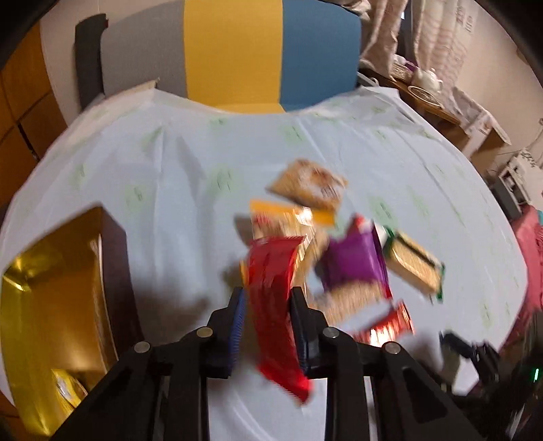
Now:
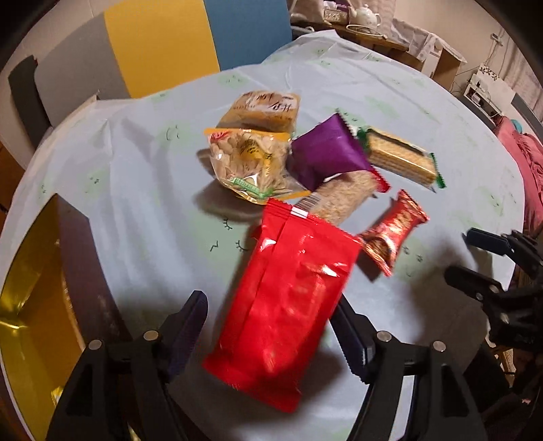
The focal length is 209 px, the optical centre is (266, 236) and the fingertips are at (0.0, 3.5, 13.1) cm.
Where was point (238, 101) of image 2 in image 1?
[292, 167]
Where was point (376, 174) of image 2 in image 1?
[386, 283]
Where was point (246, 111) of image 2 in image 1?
[297, 187]
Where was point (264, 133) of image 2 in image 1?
[305, 223]
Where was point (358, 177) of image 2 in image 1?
[370, 282]
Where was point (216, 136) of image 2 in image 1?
[259, 219]
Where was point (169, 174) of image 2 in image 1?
[212, 227]
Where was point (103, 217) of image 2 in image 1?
[141, 241]
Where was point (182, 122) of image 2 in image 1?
[235, 169]
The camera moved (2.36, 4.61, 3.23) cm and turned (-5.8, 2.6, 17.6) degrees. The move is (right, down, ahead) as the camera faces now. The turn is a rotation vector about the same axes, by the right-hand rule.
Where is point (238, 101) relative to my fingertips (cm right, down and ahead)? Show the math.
Match in image 1: (292, 167)
Lens distortion: too large to triangulate
Estimated depth: about 20.5 cm
Right of the camera: about -3.3 cm
Down from the camera: about -15.8 cm
From the fingertips = (right, down, depth) - fingertips = (-3.3, -15.8, 20.5) - (0.0, 3.5, 13.1) = (-3.3, -19.3, 7.4) cm
Would the fingertips close on that exact spot? no
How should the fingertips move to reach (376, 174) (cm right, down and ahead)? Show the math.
Match in image 1: (386, 283)
Lens distortion: too large to triangulate
Estimated depth: about 15.4 cm
Right of the camera: about 9.3 cm
Down from the camera: about -5.3 cm
From the fingertips = (right, down, depth) - fingertips = (9.3, -5.3, 15.4) - (0.0, 3.5, 13.1) = (9.3, -8.8, 2.3) cm
Would the fingertips close on that exact spot? no
